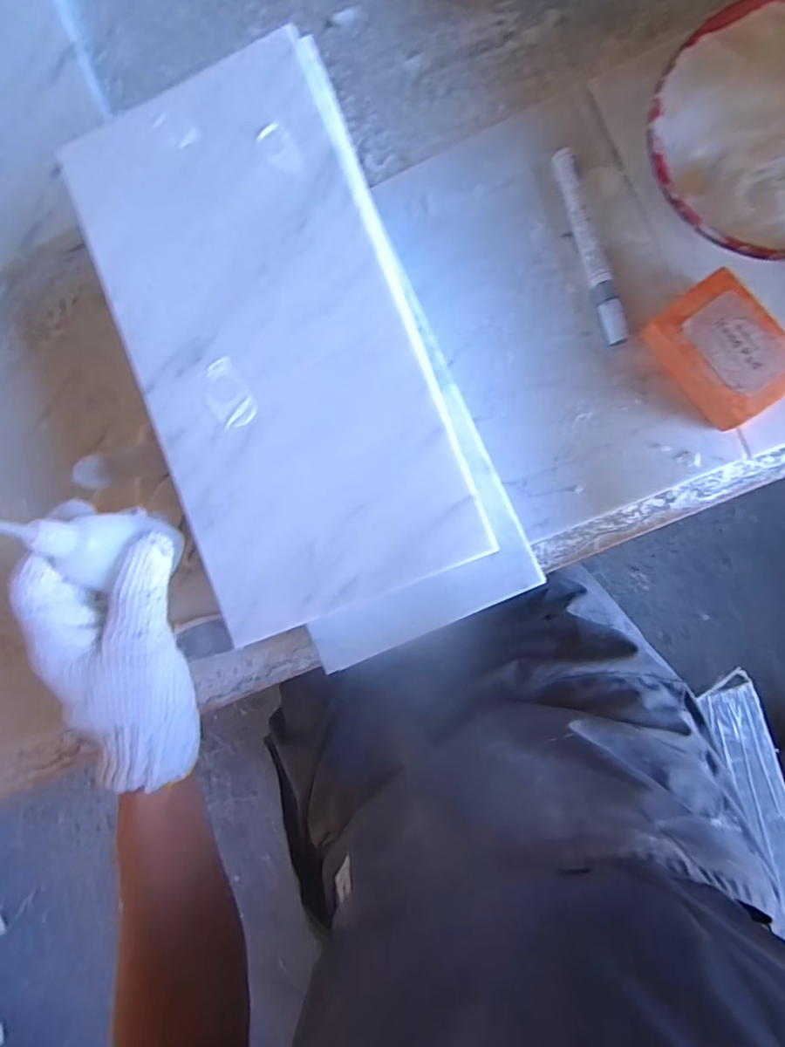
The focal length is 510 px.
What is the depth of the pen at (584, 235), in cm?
37.1
